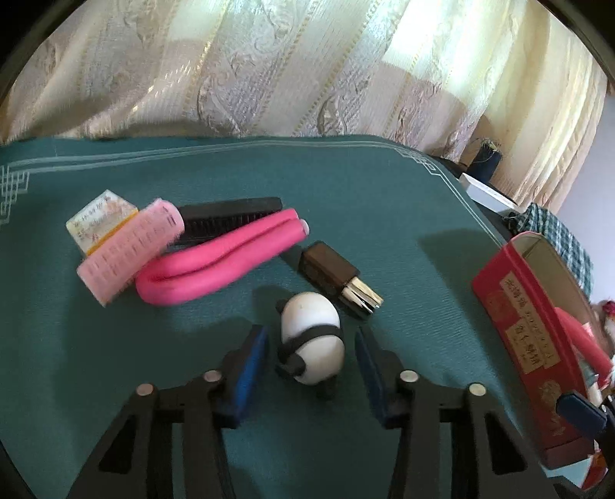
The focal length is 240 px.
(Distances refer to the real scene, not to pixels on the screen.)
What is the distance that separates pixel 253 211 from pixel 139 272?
85mm

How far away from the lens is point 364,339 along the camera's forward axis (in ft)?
0.339

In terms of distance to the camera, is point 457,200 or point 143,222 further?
point 457,200

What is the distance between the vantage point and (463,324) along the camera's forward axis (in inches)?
6.27

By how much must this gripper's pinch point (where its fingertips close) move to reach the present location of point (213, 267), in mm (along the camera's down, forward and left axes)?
(-36, 4, 58)

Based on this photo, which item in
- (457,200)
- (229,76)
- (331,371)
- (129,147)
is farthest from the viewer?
(457,200)

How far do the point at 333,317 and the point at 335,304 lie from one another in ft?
0.119

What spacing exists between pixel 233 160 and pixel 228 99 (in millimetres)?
79

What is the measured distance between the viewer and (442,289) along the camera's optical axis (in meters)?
0.179

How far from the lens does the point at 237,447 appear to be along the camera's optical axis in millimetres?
87

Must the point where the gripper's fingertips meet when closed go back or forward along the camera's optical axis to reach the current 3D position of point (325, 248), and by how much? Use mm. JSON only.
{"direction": "forward", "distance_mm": 24}

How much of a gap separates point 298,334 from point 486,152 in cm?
51.0

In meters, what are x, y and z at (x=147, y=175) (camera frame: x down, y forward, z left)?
(-0.108, 0.207, 0.186)

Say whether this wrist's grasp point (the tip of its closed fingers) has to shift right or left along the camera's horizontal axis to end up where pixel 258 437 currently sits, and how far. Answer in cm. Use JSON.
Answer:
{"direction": "left", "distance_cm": 2.5}

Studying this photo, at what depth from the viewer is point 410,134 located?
39.0cm

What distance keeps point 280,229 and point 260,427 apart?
0.380ft

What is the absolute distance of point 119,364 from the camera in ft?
0.313

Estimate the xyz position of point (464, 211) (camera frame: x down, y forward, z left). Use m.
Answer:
(-0.086, 0.288, -0.226)

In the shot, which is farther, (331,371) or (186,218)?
(186,218)

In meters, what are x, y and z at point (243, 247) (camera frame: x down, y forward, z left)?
(-0.014, 0.143, 0.041)

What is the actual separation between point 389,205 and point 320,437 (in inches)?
8.86

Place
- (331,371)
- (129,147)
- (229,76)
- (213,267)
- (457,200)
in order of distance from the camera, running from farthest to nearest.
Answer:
(457,200), (129,147), (229,76), (213,267), (331,371)

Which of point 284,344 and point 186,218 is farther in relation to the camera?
point 186,218

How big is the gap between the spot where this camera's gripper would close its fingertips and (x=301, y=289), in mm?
33

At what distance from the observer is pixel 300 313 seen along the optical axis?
0.114 meters

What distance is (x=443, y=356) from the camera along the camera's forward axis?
13.9cm

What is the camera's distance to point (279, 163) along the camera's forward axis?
0.839 feet
